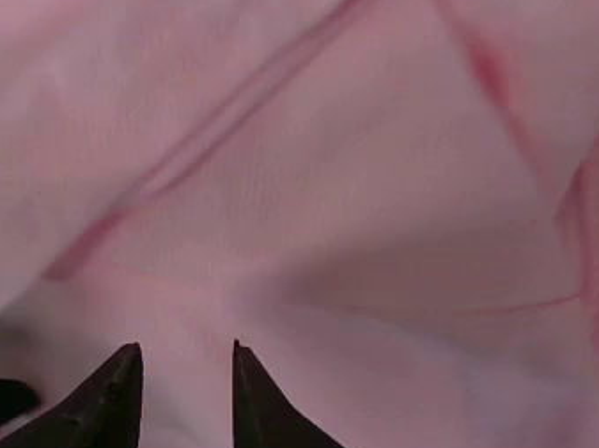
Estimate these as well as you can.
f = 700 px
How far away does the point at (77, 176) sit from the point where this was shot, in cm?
18.3cm.

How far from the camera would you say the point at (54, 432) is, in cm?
9.0cm.

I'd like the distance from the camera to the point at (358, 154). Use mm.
154mm.

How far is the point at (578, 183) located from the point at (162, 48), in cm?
9.4cm.

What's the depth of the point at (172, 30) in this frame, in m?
0.161m.

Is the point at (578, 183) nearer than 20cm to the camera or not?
Yes.

